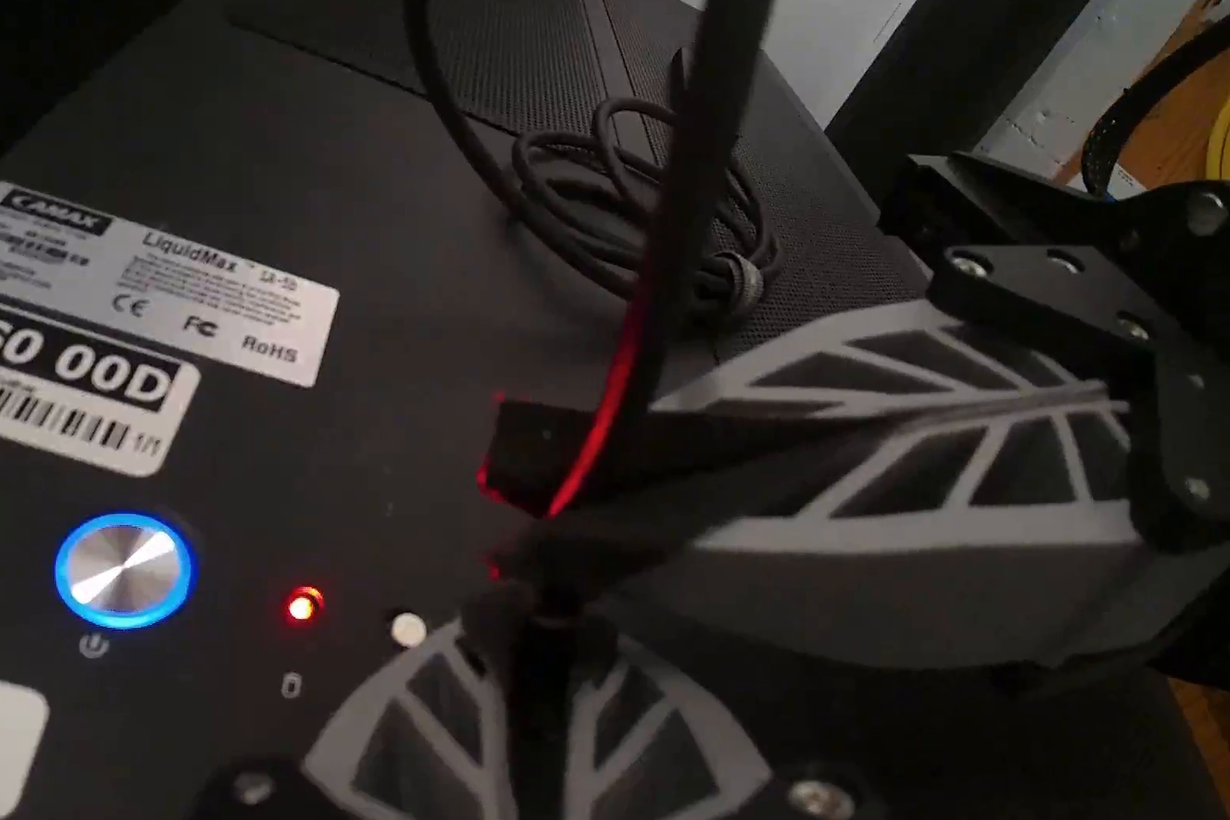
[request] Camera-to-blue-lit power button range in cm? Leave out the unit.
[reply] 9.8
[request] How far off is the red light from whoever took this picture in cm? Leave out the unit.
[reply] 10.7
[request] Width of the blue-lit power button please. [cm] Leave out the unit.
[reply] 1.8
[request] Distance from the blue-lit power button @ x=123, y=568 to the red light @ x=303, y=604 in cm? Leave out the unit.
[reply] 2.5
